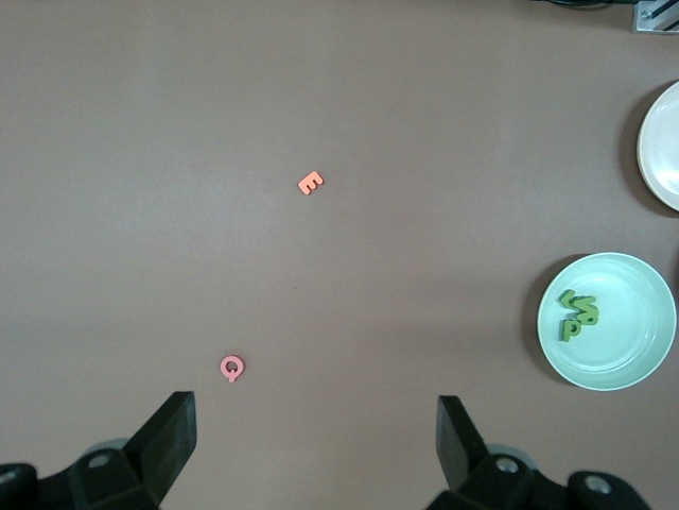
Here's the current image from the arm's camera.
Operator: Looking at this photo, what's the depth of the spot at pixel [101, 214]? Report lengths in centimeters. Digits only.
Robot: 59.6
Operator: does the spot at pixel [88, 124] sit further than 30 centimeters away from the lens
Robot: Yes
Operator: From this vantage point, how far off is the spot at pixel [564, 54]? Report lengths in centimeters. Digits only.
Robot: 58.7
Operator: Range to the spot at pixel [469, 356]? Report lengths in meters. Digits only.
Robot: 0.609
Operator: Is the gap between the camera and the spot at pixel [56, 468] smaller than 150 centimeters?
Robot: Yes
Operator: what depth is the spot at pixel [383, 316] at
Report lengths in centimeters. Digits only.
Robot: 60.6
